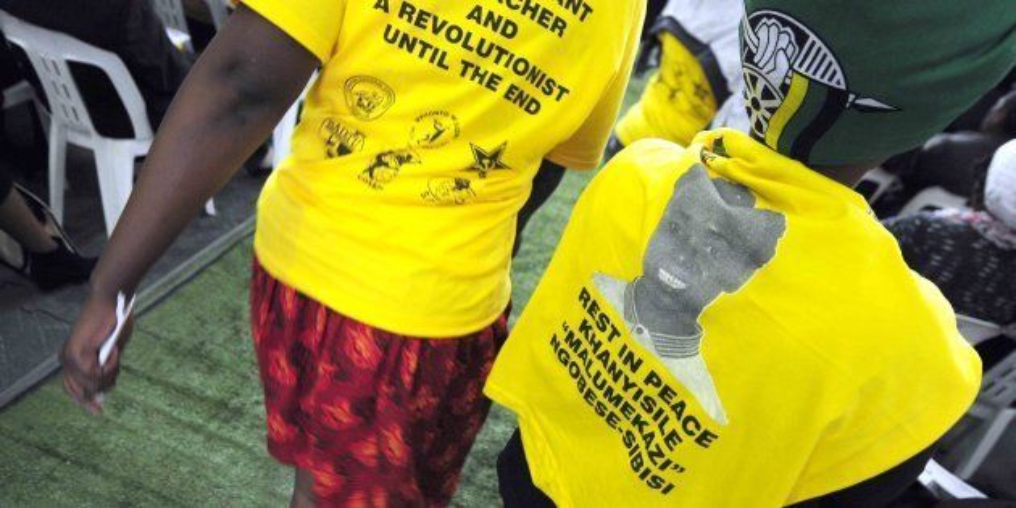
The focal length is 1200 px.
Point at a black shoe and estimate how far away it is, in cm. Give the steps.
Position in the image: (58, 266)
Endpoints: (24, 268), (94, 265)
Size in the image = √((94 - 24)² + (268 - 265)²) = 70 px
Real size ≈ 17.7 cm
Distance = focal length · real size / size in the image = 1200 · 17.7 / 70 = 303.4 cm
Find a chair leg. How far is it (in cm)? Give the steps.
Position in the image: (57, 168)
Endpoints: (57, 220), (58, 124)
Size in the image = √((58 - 57)² + (220 - 124)²) = 96 px
Real size ≈ 25.4 cm
Distance = focal length · real size / size in the image = 1200 · 25.4 / 96 = 317.5 cm
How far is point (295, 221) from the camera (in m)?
1.846
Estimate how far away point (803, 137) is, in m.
1.566
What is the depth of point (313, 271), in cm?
183.6
